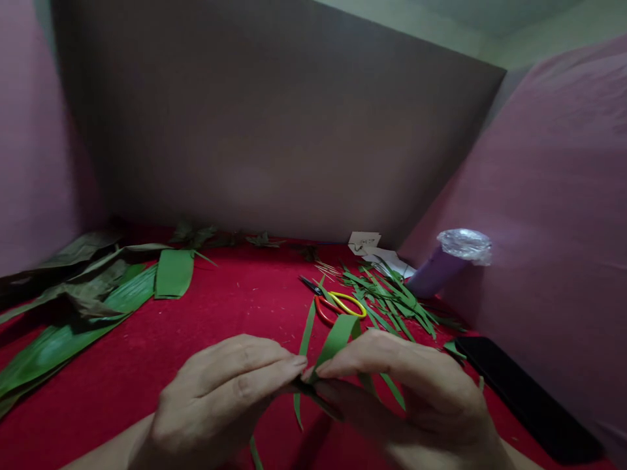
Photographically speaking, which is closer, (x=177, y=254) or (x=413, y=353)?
(x=413, y=353)

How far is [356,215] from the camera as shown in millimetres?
658

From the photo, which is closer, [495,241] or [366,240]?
[495,241]

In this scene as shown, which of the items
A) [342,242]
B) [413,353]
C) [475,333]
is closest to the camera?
[413,353]

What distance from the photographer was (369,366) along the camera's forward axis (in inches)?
4.14

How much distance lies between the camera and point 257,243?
556 millimetres

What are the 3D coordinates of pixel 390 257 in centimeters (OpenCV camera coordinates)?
(23.7, 9.1, 63.8)

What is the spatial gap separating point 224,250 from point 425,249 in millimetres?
534

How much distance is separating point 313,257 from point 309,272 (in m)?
0.073

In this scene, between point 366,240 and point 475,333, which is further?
point 366,240

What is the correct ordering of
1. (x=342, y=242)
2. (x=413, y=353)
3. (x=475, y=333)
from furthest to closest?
1. (x=342, y=242)
2. (x=475, y=333)
3. (x=413, y=353)

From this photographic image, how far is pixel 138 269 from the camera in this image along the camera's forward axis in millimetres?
375

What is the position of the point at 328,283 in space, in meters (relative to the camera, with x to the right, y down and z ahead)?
(0.034, 0.146, 0.465)

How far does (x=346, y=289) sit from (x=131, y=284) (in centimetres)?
40.8

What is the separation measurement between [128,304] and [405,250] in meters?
0.674

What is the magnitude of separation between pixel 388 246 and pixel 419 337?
379mm

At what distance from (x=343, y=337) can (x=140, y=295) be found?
0.361m

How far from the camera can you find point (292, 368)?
0.137m

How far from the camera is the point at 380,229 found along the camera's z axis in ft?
2.224

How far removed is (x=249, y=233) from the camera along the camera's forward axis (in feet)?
1.934

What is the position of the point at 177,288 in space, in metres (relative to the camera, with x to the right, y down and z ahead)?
(-0.243, 0.128, 0.354)

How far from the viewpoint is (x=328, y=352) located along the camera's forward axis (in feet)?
0.423

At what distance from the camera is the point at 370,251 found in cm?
65.5
